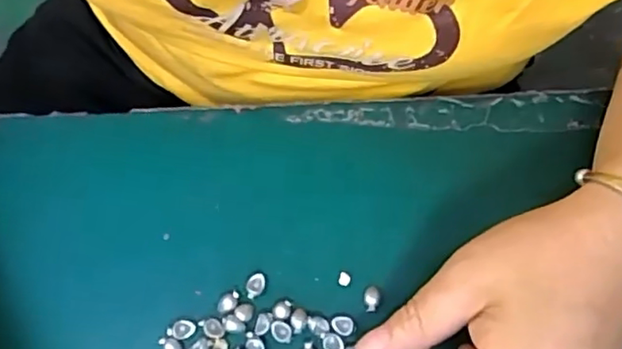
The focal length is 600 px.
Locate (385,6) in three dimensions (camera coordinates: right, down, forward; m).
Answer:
(0.028, -0.063, 0.225)

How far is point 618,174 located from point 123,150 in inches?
8.45

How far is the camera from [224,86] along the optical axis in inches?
12.55

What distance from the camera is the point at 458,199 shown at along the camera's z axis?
27.3 cm

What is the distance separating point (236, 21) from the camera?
0.246 m

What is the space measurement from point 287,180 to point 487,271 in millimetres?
105

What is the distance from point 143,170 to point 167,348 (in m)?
0.084

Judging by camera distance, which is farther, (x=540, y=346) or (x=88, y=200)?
(x=88, y=200)

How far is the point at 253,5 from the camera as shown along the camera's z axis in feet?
0.783

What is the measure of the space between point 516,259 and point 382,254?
0.068 meters

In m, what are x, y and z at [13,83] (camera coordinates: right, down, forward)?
(-0.221, -0.068, 0.444)

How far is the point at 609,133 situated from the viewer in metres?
0.252

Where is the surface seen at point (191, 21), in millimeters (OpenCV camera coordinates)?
(-51, -65, 253)

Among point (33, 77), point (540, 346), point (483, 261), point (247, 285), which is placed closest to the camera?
point (540, 346)

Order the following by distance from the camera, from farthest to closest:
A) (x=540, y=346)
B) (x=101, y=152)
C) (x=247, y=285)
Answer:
(x=101, y=152), (x=247, y=285), (x=540, y=346)

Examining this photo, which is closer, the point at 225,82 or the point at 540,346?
the point at 540,346

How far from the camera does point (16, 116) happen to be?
29.0 cm

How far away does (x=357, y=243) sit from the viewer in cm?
26.9

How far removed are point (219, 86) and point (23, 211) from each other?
0.114 metres

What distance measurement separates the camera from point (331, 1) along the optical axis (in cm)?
22.9

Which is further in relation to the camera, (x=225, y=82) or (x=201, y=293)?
(x=225, y=82)

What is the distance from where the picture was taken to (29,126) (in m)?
0.288

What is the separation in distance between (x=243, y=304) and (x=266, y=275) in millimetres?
16
